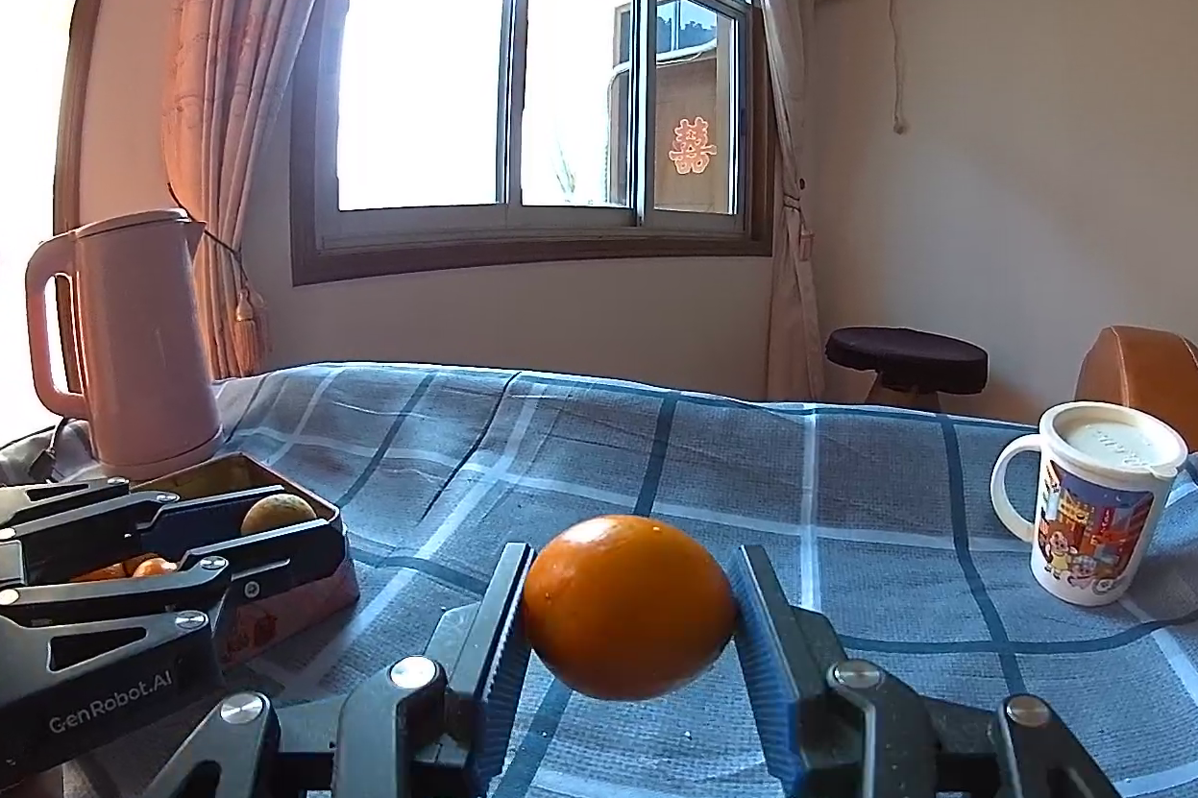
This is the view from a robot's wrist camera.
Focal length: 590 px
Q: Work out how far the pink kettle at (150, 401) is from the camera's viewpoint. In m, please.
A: 0.386 metres or so.
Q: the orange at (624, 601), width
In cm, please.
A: Approximately 3.4 centimetres.
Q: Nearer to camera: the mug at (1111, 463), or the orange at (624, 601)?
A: The orange is the nearer one.
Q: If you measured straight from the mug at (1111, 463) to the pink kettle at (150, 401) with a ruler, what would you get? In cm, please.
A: Straight line: 68.3 centimetres.
